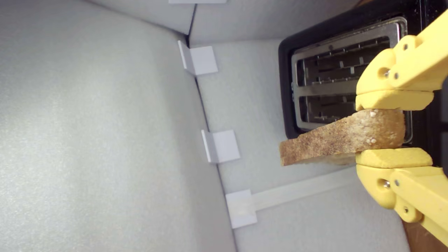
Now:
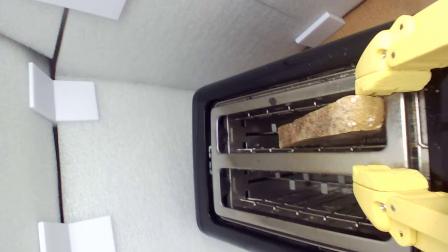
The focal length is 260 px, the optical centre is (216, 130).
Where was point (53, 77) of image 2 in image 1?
[189, 47]
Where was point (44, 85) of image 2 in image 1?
[186, 53]
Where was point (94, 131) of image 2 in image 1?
[216, 79]
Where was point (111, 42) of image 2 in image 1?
[222, 17]
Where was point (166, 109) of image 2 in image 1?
[259, 57]
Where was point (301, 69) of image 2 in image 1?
[350, 26]
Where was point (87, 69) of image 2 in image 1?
[207, 37]
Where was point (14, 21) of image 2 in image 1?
[167, 17]
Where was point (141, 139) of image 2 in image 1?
[245, 81]
